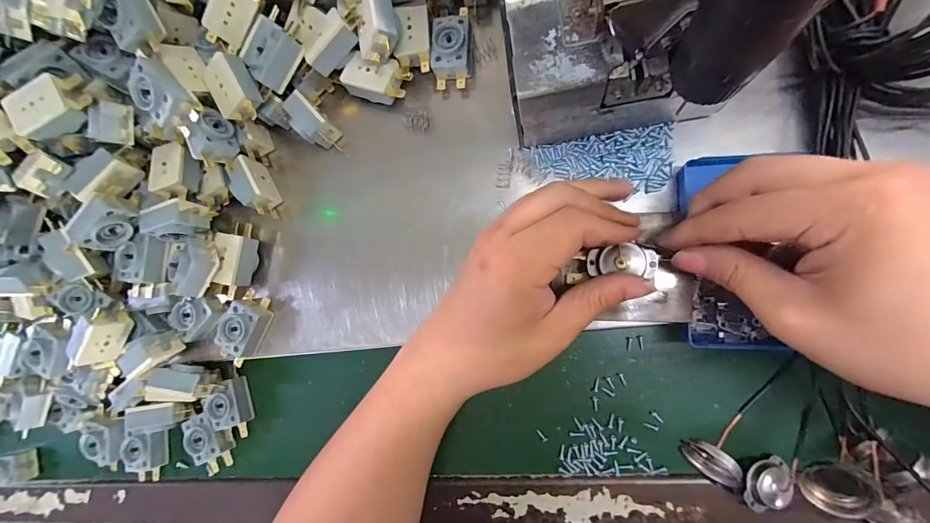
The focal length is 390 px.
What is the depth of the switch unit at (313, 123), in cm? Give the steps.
Edge pixels: (286, 98), (339, 149)
Physical size ≈ 5.5 cm
Apparent size = √((339 - 286)² + (149 - 98)²) = 74 px
Distance = focal length · physical size / apparent size = 390 · 5.5 / 74 = 29.0 cm
